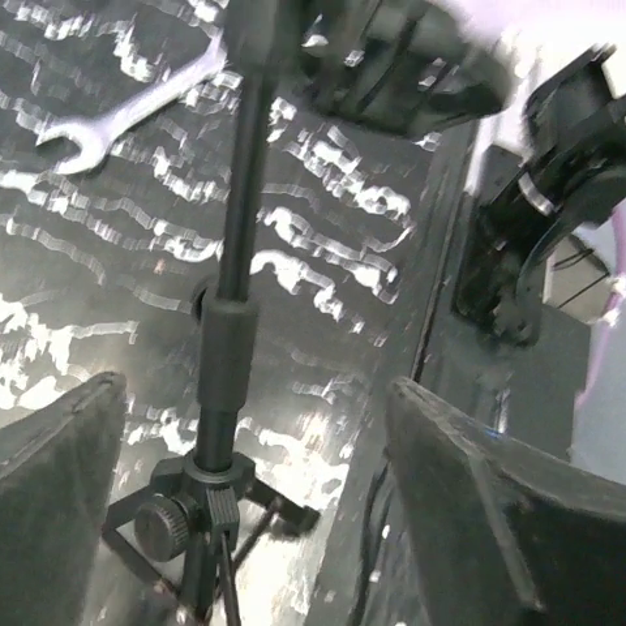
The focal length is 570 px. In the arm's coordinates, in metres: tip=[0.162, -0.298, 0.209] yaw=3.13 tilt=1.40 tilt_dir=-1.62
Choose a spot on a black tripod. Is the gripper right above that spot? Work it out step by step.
Black tripod: pixel (180, 511)
Where the gripper would land: (201, 471)
Error right in the picture ~ -0.006 m
Error up in the picture ~ -0.015 m
Picture right, in the arm's axes = (cos(yaw), sin(yaw)) = (cos(3.13), sin(3.13)) = (-1.000, 0.012)
Picture up, in the arm's axes = (-sin(yaw), cos(yaw)) = (-0.012, -1.000)
Move = error right * picture right + error up * picture up = -0.006 * (-1.000, 0.012) + (-0.015) * (-0.012, -1.000) = (0.006, 0.015) m
Target = tip + move = (0.162, -0.298) + (0.006, 0.015) = (0.168, -0.283) m
Length of the move = sqrt(0.006**2 + 0.015**2) = 0.016 m
Lined up (within 0.02 m)? 0.016 < 0.02, so yes
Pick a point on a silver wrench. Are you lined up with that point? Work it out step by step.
Silver wrench: pixel (93, 133)
Where the gripper would land: (201, 471)
Error right in the picture ~ -0.082 m
Error up in the picture ~ 0.265 m
Picture right, in the arm's axes = (cos(yaw), sin(yaw)) = (cos(3.13), sin(3.13)) = (-1.000, 0.012)
Picture up, in the arm's axes = (-sin(yaw), cos(yaw)) = (-0.012, -1.000)
Move = error right * picture right + error up * picture up = -0.082 * (-1.000, 0.012) + 0.265 * (-0.012, -1.000) = (0.079, -0.266) m
Target = tip + move = (0.162, -0.298) + (0.079, -0.266) = (0.241, -0.564) m
Length of the move = sqrt(0.079**2 + (-0.266)**2) = 0.277 m
Lined up (within 0.02 m)? 0.277 >= 0.02, so no
